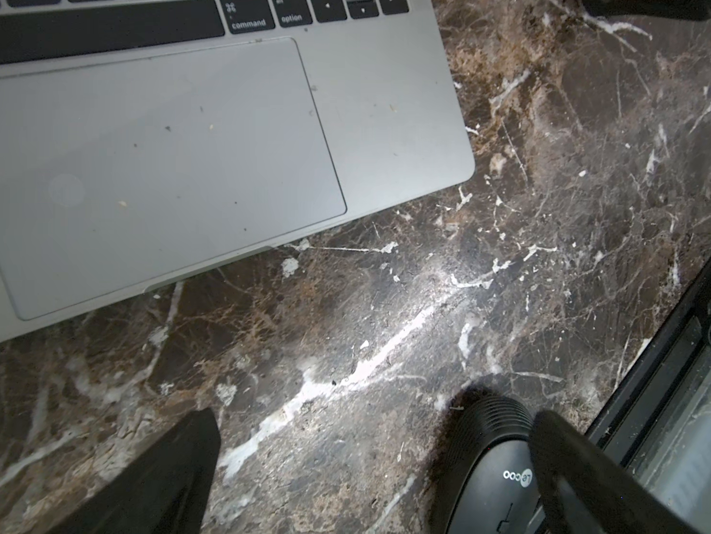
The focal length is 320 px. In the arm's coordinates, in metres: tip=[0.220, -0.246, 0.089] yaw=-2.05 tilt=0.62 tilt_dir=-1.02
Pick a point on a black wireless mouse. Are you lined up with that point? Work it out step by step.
Black wireless mouse: pixel (486, 487)
Where the gripper would land if lowered vertically: (320, 356)
Offset right in the image ≈ 0.085 m
Offset up in the image ≈ -0.066 m
Image right, in the arm's axes = (cos(yaw), sin(yaw)) = (cos(-2.05), sin(-2.05)) = (-0.461, -0.887)
Image up, in the arm's axes = (-sin(yaw), cos(yaw)) = (0.887, -0.461)
Move = offset right · image right + offset up · image up = 0.085 · (-0.461, -0.887) + (-0.066) · (0.887, -0.461) = (-0.098, -0.045) m
Goal = tip + move = (0.220, -0.246) + (-0.098, -0.045) = (0.122, -0.291) m
Distance to move = √((-0.098)² + (-0.045)²) = 0.108 m
Lined up (within 0.02 m)? 0.108 ≥ 0.02, so no
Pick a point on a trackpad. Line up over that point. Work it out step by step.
Trackpad: pixel (133, 168)
Where the gripper would land if lowered vertically: (320, 356)
Offset right in the image ≈ -0.081 m
Offset up in the image ≈ 0.083 m
Image right, in the arm's axes = (cos(yaw), sin(yaw)) = (cos(-2.05), sin(-2.05)) = (-0.461, -0.887)
Image up, in the arm's axes = (-sin(yaw), cos(yaw)) = (0.887, -0.461)
Move = offset right · image right + offset up · image up = -0.081 · (-0.461, -0.887) + 0.083 · (0.887, -0.461) = (0.111, 0.034) m
Goal = tip + move = (0.220, -0.246) + (0.111, 0.034) = (0.331, -0.212) m
Distance to move = √(0.111² + 0.034²) = 0.116 m
Lined up before the move (within 0.02 m)? 0.116 ≥ 0.02, so no
